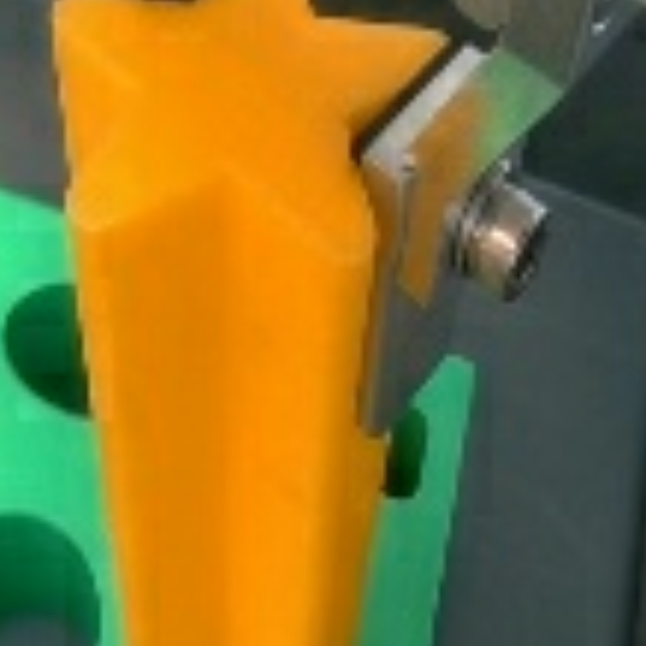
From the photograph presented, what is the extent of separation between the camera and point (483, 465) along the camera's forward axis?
336mm

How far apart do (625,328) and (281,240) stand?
0.293m

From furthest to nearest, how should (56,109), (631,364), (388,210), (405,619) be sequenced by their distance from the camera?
(56,109) → (631,364) → (405,619) → (388,210)

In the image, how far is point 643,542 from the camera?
0.330 meters

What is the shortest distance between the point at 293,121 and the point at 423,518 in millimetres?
161

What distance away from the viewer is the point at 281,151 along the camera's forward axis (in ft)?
0.379

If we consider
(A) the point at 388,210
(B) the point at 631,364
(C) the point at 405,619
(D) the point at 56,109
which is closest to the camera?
(A) the point at 388,210

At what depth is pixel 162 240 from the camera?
4.41 inches

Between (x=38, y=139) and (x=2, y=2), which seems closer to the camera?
(x=38, y=139)

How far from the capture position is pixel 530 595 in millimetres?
314

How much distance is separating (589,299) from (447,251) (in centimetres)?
28.1

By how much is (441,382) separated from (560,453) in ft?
0.252

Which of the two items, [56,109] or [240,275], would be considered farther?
[56,109]

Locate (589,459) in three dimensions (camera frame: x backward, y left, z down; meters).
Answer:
(-0.344, -0.096, 0.038)

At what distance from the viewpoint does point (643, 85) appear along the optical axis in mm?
373

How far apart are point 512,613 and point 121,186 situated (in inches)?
9.20

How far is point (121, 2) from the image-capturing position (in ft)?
0.426

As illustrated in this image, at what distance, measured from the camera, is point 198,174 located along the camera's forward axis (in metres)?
0.112

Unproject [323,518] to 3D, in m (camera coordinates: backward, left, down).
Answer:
(-0.135, 0.000, 0.022)

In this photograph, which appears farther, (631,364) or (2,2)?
(2,2)

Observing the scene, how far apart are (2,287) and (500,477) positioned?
0.178 meters

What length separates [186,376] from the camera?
0.127 metres

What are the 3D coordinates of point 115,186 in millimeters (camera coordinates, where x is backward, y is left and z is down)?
(-110, 25, -12)
